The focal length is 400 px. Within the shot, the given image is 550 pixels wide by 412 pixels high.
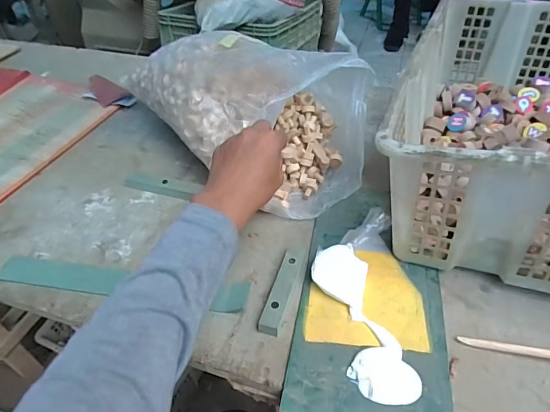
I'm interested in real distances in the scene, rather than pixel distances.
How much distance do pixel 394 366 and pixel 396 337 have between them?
0.036 meters

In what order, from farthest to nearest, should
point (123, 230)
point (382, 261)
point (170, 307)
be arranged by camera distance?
point (123, 230), point (382, 261), point (170, 307)

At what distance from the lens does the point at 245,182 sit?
39.1cm

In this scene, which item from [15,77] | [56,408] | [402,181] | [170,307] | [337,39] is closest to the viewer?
[56,408]

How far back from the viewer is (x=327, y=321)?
41.0 cm

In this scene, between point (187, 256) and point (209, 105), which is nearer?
point (187, 256)

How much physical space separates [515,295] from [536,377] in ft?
0.296

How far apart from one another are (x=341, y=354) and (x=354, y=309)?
0.050 m

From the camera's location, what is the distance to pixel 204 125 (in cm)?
52.4

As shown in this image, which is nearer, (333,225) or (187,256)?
(187,256)

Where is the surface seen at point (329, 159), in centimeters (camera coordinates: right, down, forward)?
(7.5, -6.4, 55.4)

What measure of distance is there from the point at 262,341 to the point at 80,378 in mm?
176

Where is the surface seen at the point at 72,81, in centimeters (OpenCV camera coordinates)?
(-41.0, -25.2, 81.3)

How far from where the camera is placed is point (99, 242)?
0.504m

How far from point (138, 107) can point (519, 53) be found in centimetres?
65.4

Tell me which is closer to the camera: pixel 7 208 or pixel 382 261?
pixel 382 261

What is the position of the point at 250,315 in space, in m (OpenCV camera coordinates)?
(-0.025, 0.116, 0.424)

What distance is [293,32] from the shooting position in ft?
4.299

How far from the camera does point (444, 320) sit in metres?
0.406

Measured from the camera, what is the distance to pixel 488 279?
441mm

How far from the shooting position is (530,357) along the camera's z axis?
0.375 metres

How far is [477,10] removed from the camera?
64.1 centimetres

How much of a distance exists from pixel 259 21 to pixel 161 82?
0.699 meters
